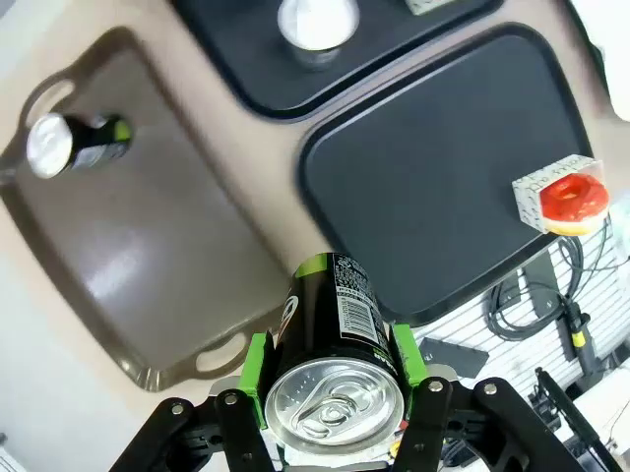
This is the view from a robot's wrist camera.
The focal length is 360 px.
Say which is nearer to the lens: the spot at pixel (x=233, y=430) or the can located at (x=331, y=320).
The spot at pixel (x=233, y=430)
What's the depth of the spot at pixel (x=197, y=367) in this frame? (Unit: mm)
430 mm
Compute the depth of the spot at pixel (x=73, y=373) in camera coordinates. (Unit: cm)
46.7 cm
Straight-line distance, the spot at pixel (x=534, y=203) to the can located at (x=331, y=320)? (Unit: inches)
12.3 in
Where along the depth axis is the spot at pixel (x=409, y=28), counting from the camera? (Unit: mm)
316 mm
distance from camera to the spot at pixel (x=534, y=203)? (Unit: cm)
33.3 cm
